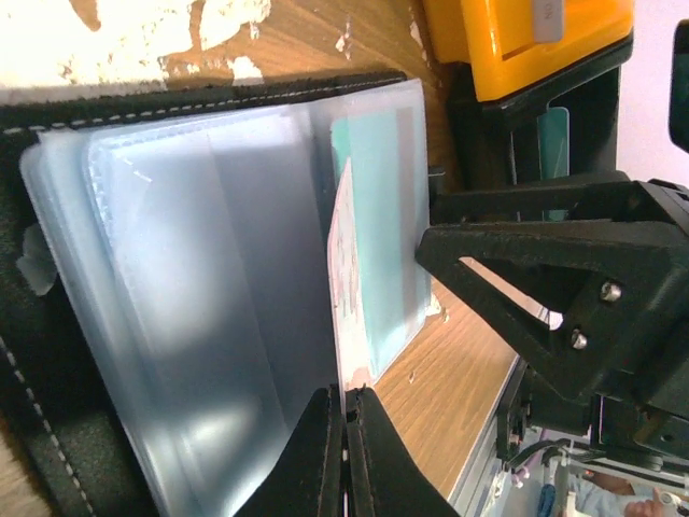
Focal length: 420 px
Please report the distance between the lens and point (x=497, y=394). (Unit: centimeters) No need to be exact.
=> 38
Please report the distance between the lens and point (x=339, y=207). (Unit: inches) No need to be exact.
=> 4
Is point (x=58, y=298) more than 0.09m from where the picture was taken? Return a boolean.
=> False
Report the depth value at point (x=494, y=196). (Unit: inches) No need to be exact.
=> 7
